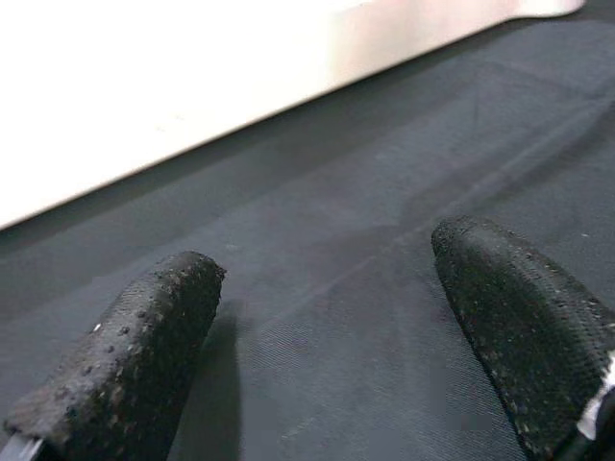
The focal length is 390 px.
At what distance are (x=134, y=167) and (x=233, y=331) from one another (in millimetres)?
91

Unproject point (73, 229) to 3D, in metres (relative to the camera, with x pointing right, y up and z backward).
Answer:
(-0.091, 0.001, -0.148)

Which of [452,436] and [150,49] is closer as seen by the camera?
[452,436]

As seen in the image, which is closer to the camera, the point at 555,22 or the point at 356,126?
the point at 356,126

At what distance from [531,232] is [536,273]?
6.7cm

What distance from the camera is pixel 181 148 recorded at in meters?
0.168

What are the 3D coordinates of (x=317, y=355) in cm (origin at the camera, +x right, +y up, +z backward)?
(0.1, -3.3, -10.3)

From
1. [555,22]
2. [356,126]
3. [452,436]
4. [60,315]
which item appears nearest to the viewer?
[452,436]

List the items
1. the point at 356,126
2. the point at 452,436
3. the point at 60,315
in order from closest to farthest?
the point at 452,436 < the point at 60,315 < the point at 356,126

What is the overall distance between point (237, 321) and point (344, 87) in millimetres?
143

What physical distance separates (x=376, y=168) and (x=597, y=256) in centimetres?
8.0

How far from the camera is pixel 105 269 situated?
13.4cm

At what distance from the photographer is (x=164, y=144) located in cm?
16.2

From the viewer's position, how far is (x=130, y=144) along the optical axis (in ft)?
0.503

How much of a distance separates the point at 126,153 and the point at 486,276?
138 millimetres

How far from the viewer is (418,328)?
0.343 feet

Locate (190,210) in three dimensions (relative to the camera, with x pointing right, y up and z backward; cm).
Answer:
(-4.7, 0.8, -15.1)

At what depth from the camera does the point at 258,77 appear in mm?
166

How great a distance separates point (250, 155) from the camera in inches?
6.80

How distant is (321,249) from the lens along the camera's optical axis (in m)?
0.130

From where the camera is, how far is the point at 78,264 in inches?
5.34

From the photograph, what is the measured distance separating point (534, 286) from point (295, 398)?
0.059 meters

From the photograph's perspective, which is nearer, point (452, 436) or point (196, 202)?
point (452, 436)
